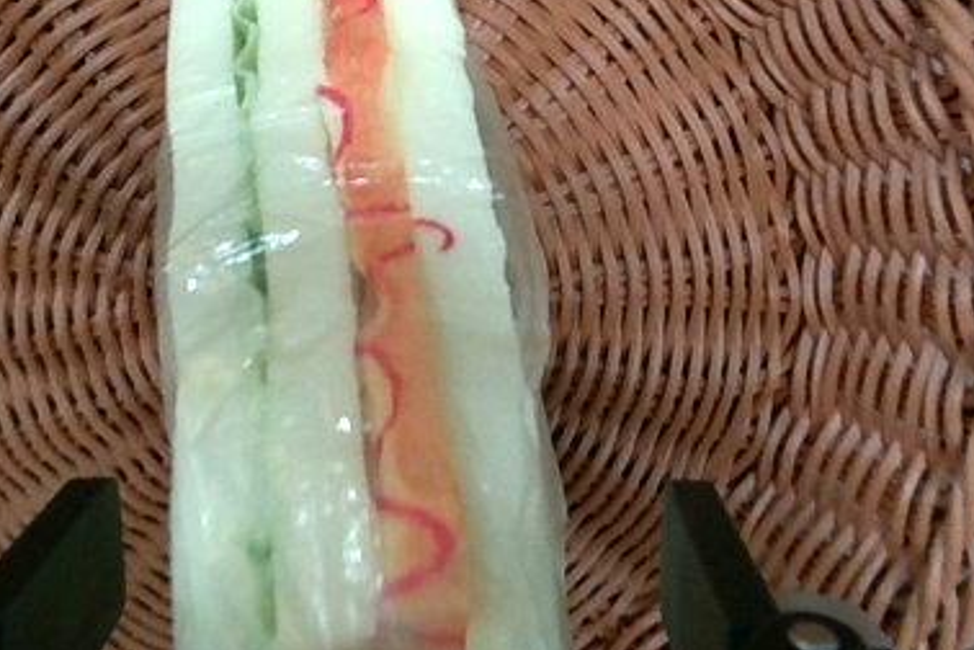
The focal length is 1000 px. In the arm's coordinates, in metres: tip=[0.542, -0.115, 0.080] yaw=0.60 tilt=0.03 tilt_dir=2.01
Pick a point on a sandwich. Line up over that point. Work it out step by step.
Sandwich: pixel (351, 326)
Going straight down, the gripper lands at: (399, 504)
Gap right in the picture ≈ -0.004 m
Gap up in the picture ≈ 0.037 m
Picture right, in the arm's axes = (cos(yaw), sin(yaw)) = (cos(0.60), sin(0.60)) = (0.825, 0.565)
Picture up, in the arm's axes = (-sin(yaw), cos(yaw)) = (-0.565, 0.825)
Move = gap right · picture right + gap up · picture up = -0.004 · (0.825, 0.565) + 0.037 · (-0.565, 0.825) = (-0.024, 0.028) m
New position = tip + move = (0.542, -0.115) + (-0.024, 0.028) = (0.518, -0.087) m
Distance to move = √((-0.024)² + 0.028²) = 0.037 m
Lined up before the move (within 0.02 m)? 0.037 ≥ 0.02, so no
